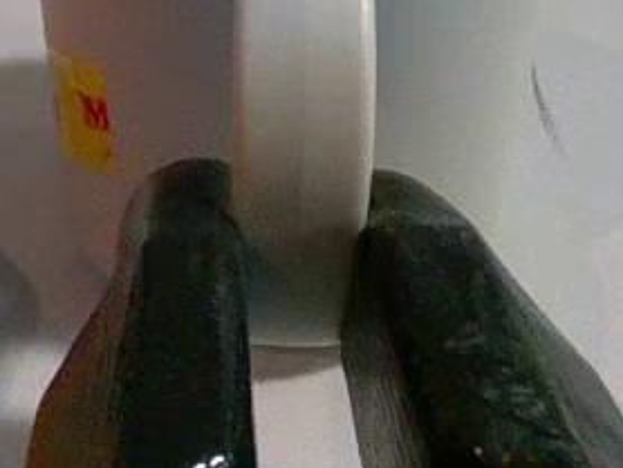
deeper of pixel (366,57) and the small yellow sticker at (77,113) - the small yellow sticker at (77,113)
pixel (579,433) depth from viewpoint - 0.065 m
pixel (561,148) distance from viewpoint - 0.193 m
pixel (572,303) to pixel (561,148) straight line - 0.045 m
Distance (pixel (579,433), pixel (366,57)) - 0.035 m
